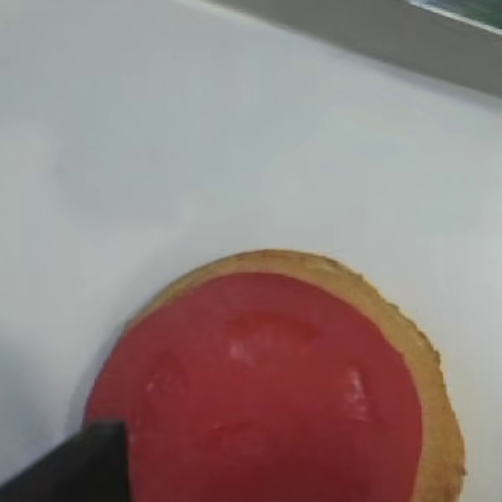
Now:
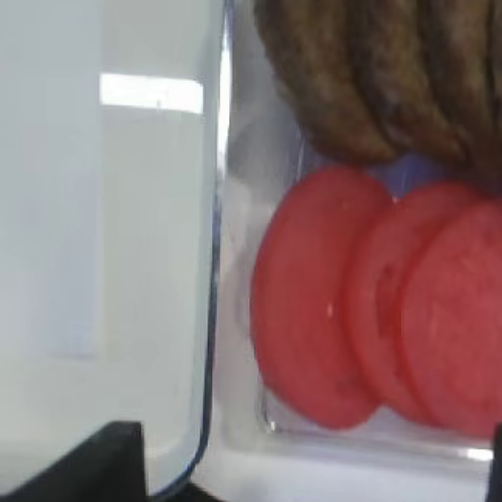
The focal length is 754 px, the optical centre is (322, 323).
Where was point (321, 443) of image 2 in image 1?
out of view
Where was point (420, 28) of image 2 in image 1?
out of view
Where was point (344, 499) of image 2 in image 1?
out of view
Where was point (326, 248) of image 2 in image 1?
out of view
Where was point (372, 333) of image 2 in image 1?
out of view
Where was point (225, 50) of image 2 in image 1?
out of view
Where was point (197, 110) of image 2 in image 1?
out of view
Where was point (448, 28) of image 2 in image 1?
out of view
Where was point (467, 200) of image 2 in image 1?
out of view
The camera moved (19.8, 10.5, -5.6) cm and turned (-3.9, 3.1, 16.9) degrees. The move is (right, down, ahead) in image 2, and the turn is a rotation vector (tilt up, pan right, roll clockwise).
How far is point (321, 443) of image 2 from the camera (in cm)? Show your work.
Match in image 1: out of view, so can't triangulate
Estimated depth ≈ 27.5 cm
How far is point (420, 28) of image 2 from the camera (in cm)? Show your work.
Match in image 1: out of view, so can't triangulate
Estimated depth ≈ 21.3 cm
